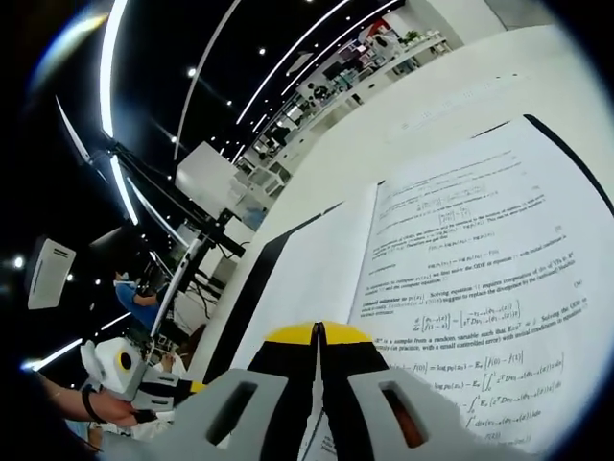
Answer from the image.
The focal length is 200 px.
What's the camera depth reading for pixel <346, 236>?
21.0cm.

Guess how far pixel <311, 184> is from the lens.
47.9cm.

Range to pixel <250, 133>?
500.3cm.

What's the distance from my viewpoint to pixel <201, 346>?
38.0cm.

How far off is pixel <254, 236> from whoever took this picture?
59.6cm.

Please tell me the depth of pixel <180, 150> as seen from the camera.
356.5cm.

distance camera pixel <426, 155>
19.6cm.

